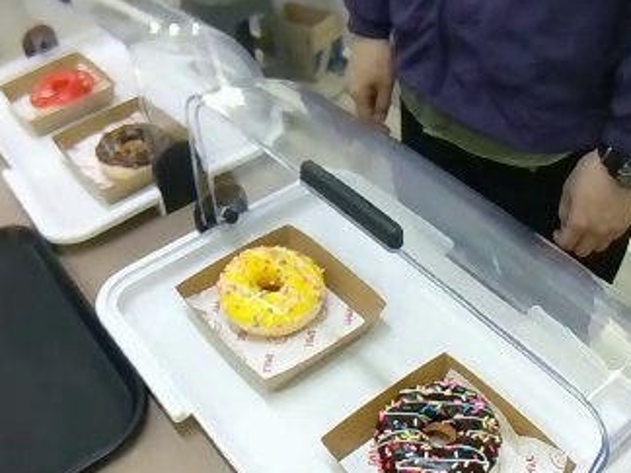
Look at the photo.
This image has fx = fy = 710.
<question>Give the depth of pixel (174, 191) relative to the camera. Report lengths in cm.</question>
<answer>It's roughly 73.7 cm from the lens.</answer>
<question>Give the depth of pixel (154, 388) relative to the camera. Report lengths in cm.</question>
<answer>It's roughly 54.5 cm from the lens.</answer>
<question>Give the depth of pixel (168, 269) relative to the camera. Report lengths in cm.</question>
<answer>It's roughly 65.7 cm from the lens.</answer>
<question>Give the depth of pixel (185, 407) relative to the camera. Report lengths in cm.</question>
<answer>It's roughly 53.0 cm from the lens.</answer>
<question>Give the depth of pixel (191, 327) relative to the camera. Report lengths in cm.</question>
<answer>It's roughly 61.5 cm from the lens.</answer>
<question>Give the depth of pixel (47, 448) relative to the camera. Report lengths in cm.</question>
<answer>It's roughly 53.3 cm from the lens.</answer>
